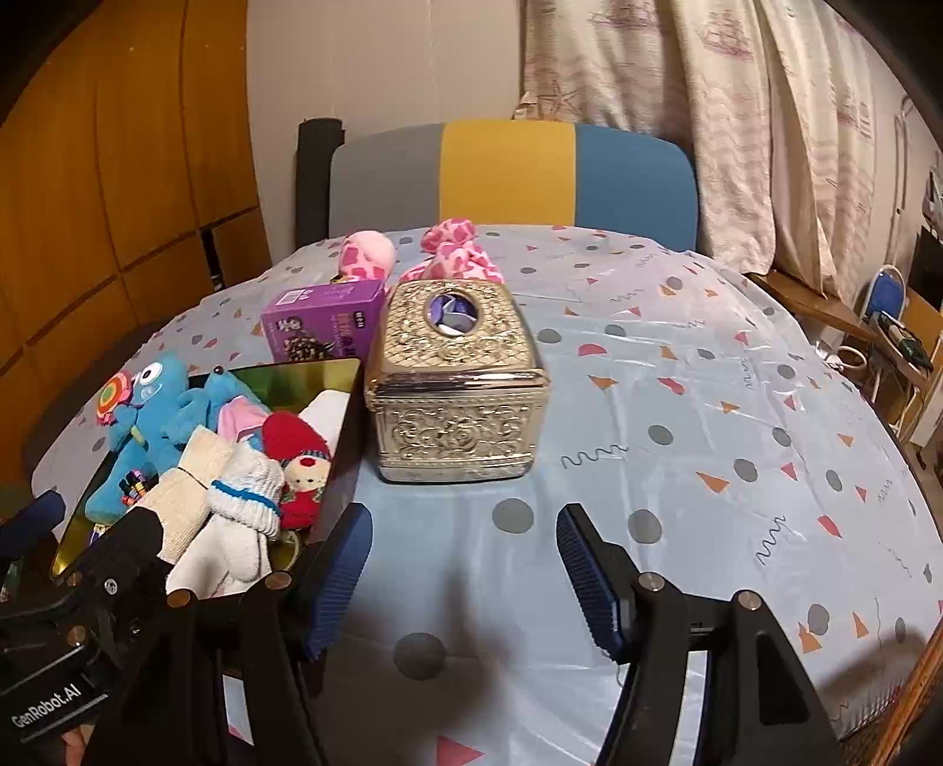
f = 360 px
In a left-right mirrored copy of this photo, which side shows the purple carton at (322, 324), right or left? right
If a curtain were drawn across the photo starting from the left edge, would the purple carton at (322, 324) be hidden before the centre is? yes
